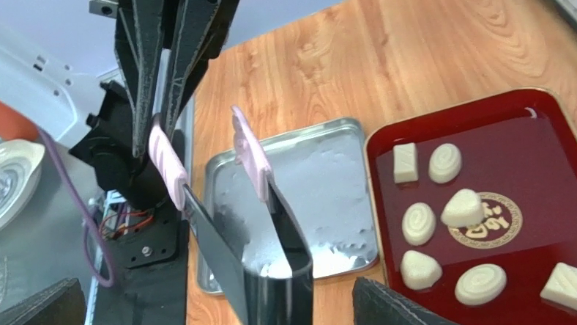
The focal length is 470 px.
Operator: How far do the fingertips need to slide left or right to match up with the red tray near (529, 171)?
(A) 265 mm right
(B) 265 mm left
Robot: (A) 265 mm right
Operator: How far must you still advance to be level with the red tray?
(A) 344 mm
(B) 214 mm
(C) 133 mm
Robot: (B) 214 mm
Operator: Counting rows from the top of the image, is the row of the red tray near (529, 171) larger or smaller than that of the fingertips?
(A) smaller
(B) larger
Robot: (A) smaller
